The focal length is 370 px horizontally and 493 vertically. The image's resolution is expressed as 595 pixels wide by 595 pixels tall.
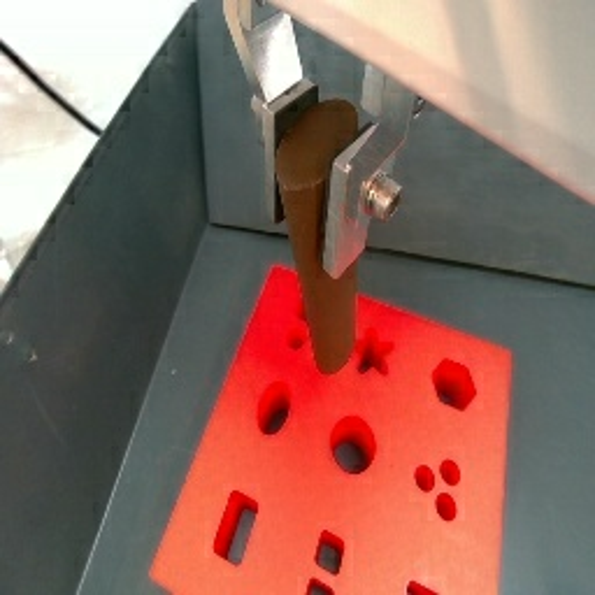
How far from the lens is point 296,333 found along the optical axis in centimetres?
34.6

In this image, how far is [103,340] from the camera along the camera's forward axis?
33.3cm

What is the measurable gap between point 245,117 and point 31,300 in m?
0.27

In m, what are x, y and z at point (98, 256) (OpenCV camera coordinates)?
(-0.175, -0.029, 0.329)

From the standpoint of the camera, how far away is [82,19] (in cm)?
38.0

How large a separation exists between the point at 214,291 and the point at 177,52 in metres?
0.21

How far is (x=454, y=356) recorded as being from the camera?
0.32m

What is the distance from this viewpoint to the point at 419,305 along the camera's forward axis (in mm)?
400

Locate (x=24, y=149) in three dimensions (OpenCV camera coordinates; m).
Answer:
(-0.260, -0.110, 0.352)

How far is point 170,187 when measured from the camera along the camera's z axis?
415mm

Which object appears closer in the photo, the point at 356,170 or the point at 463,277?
the point at 356,170

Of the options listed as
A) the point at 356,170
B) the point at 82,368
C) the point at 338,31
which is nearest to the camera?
the point at 338,31

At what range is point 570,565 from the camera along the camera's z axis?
0.29 metres

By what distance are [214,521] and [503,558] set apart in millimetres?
232

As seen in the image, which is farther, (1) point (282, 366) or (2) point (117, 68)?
(2) point (117, 68)

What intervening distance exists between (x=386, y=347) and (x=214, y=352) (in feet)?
0.59

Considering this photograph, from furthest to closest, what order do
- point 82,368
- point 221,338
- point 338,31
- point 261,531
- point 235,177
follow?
point 235,177 > point 221,338 > point 82,368 > point 261,531 > point 338,31

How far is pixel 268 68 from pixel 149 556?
31.6cm

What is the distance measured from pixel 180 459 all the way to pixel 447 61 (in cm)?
34.3

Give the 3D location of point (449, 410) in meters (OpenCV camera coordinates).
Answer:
(0.130, 0.068, 0.297)

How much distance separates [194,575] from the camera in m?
0.26

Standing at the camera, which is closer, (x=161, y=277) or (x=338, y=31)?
(x=338, y=31)

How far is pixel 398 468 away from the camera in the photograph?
0.922 ft
